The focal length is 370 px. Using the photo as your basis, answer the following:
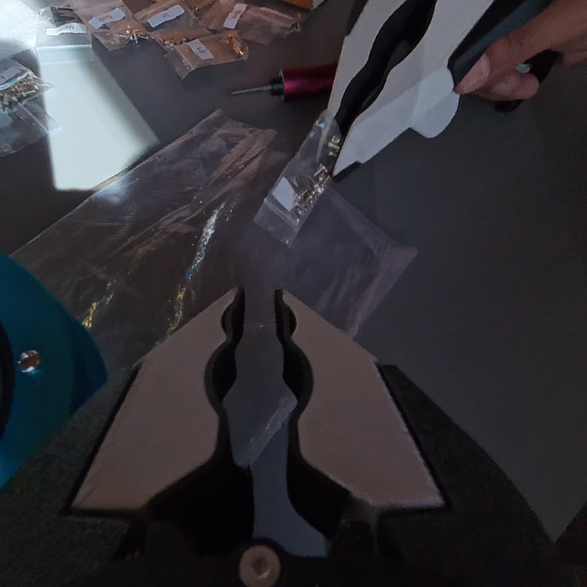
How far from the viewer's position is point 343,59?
0.205 m

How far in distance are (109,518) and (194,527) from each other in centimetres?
10.3

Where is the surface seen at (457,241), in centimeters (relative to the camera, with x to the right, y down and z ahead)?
(9.2, -2.8, 22.6)

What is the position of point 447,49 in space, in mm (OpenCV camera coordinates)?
(64, -102, 176)

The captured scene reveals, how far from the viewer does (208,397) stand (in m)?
0.082

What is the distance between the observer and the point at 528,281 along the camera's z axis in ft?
0.706

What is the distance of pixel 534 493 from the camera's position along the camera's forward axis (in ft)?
0.525

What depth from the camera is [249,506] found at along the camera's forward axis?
147 mm

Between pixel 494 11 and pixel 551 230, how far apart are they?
0.123 metres

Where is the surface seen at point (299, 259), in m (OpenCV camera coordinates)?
(0.002, -0.017, 0.211)

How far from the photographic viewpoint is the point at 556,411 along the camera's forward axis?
17.9 cm

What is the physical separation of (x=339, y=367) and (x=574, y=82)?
335 mm

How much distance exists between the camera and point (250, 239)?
0.708ft

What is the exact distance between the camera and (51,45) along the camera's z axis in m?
0.287

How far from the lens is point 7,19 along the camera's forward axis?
0.998ft
